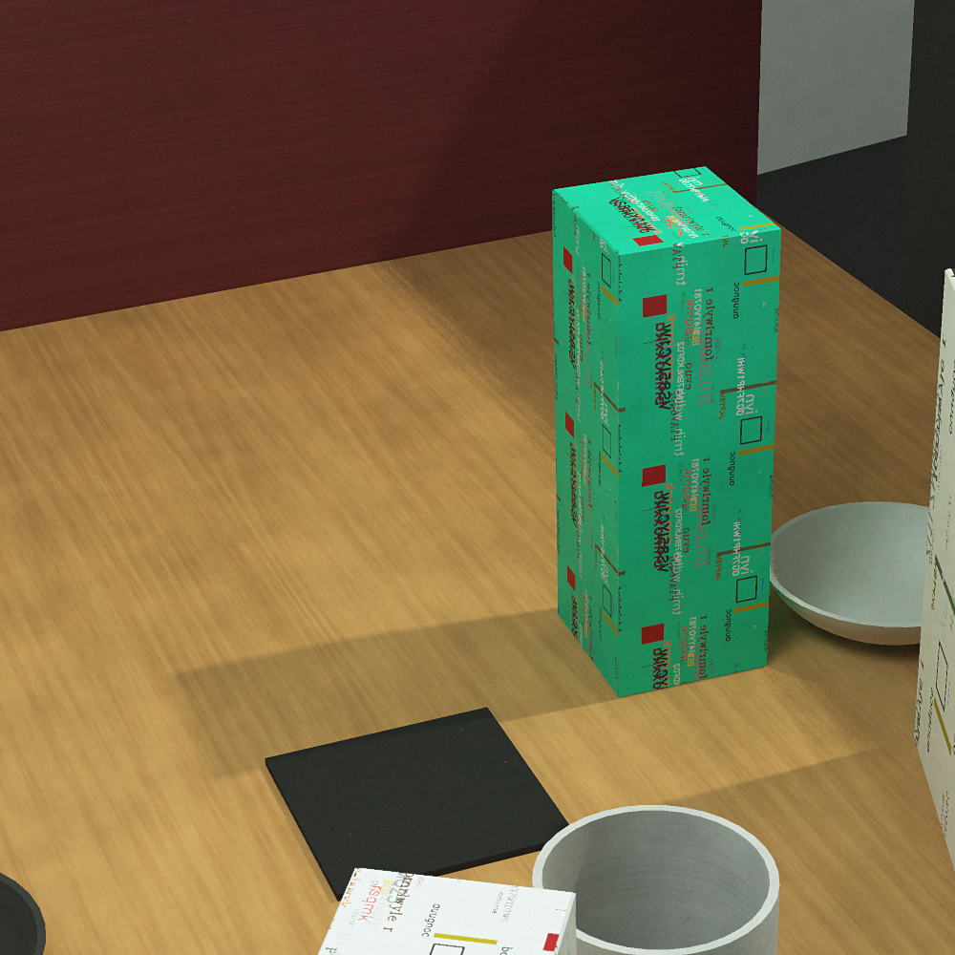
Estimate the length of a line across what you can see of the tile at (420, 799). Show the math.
Actual span ≈ 9.8 cm
Opposite edges: (299, 830), (532, 772)
Span in pixels = √((532 - 299)² + (830 - 772)²) = 240 px
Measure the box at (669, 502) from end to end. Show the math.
Actual span ≈ 21.7 cm
Opposite edges: (665, 172), (672, 685)
Span in pixels = √((672 - 665)² + (685 - 172)²) = 513 px
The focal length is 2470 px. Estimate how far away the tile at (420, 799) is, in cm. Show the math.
Distance = focal length × actual span / span in pixels = 2470 × 9.8 / 240 = 100.9 cm
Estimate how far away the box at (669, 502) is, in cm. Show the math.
Distance = focal length × actual span / span in pixels = 2470 × 21.7 / 513 = 104.5 cm
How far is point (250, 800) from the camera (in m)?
0.99
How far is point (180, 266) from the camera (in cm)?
142.1
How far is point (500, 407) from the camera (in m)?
1.29
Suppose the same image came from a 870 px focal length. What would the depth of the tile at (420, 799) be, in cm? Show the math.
Distance = focal length × actual span / span in pixels = 870 × 9.8 / 240 = 35.5 cm
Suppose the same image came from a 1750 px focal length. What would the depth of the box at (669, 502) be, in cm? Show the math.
Distance = focal length × actual span / span in pixels = 1750 × 21.7 / 513 = 74.0 cm
